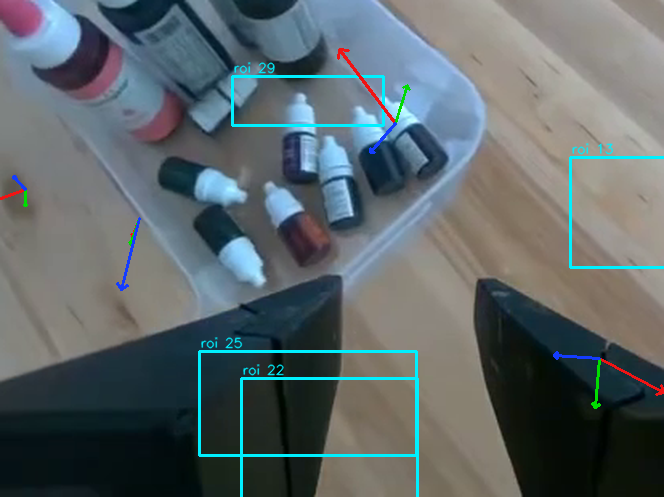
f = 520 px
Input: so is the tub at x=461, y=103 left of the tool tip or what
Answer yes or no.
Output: No.
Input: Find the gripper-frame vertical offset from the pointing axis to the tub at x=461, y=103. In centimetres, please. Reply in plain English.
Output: Seen from the wrist camera, the tub at x=461, y=103 sits off the gripper axis vertically, at 1.1 centimetres up.
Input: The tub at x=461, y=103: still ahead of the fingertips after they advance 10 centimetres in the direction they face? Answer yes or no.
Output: Yes.
